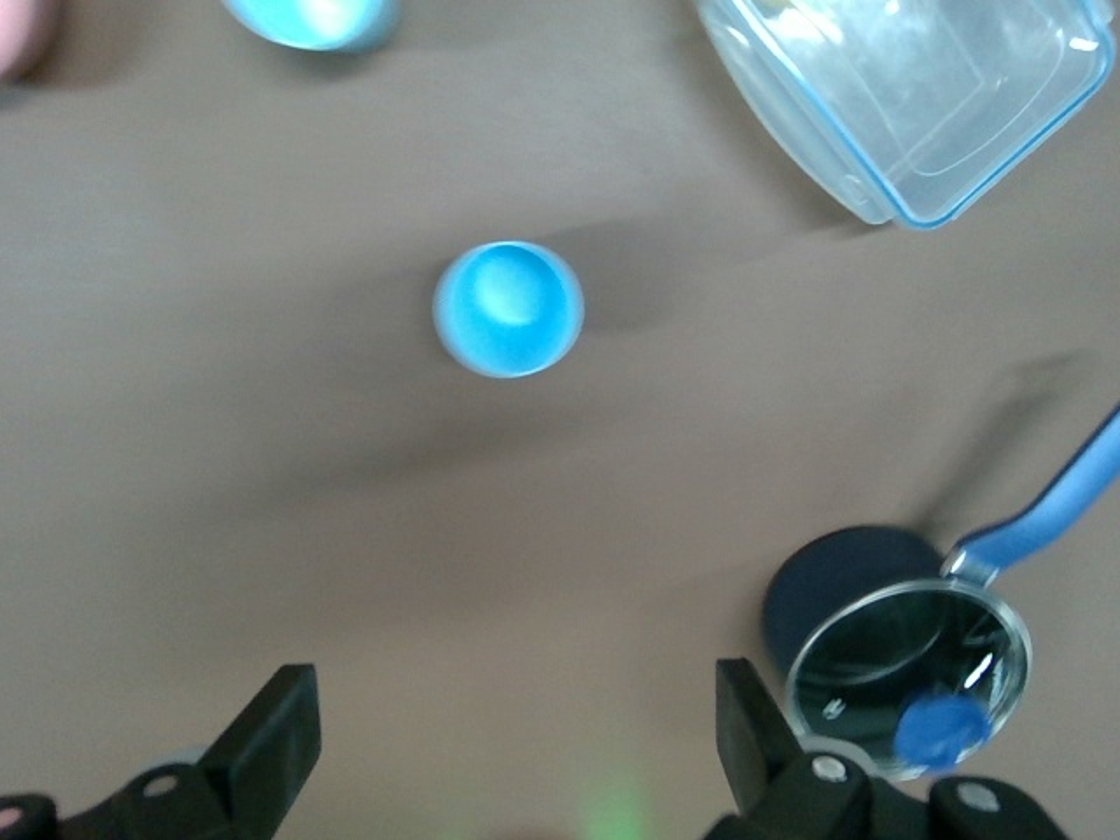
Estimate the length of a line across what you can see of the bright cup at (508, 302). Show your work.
Actual size ≈ 7.7 cm
Endpoints: (508, 242), (508, 377)
Size in pixels = 377 - 242 = 135 px
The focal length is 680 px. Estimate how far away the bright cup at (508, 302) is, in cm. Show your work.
Depth = focal length * actual size / size in pixels = 680 * 7.7 / 135 = 38.8 cm
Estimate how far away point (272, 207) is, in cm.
43.5
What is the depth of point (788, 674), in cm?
50.7
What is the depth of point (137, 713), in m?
0.577
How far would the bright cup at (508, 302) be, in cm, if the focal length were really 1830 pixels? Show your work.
Depth = focal length * actual size / size in pixels = 1830 * 7.7 / 135 = 104.4 cm
